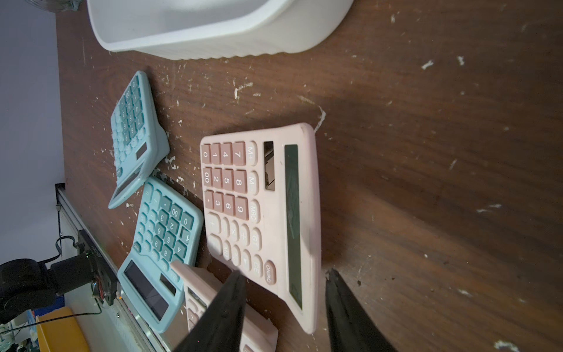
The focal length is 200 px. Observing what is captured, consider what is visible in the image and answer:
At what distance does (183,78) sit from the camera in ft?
0.734

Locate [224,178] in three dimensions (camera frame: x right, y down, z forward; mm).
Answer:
(-52, 6, 175)

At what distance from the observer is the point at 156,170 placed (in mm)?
279

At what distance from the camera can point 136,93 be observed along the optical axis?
248mm

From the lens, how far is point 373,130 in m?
0.128

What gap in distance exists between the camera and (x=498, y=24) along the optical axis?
0.309 ft

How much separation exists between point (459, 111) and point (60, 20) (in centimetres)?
70.4

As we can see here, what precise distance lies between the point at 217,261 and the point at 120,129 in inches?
8.81

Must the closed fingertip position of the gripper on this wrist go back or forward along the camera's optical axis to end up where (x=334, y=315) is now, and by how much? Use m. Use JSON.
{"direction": "back", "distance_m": 0.018}

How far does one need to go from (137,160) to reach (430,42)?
0.303 metres

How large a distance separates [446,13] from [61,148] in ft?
2.690

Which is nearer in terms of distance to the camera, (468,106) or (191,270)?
(468,106)

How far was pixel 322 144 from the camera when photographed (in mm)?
146

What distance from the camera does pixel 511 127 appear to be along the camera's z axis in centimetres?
9.6

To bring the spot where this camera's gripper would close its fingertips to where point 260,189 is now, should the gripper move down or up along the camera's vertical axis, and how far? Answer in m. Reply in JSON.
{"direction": "up", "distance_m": 0.037}

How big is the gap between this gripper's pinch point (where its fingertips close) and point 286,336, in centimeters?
13.1

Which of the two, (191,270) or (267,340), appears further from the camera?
(191,270)

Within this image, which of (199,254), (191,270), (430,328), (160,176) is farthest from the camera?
(160,176)

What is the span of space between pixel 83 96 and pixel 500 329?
639 mm

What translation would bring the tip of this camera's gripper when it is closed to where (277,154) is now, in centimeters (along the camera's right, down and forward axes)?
(-0.4, -6.1, 3.5)

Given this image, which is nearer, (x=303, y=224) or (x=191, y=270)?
(x=303, y=224)

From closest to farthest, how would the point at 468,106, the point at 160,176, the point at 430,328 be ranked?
1. the point at 468,106
2. the point at 430,328
3. the point at 160,176

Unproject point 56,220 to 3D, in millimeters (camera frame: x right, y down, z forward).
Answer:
(-690, 141, 601)

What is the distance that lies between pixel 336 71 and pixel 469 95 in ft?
0.242

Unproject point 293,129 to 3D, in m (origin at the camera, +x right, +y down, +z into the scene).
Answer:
(0.006, -0.023, 0.116)

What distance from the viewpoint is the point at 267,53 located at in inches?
6.39

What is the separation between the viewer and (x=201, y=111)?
214 mm
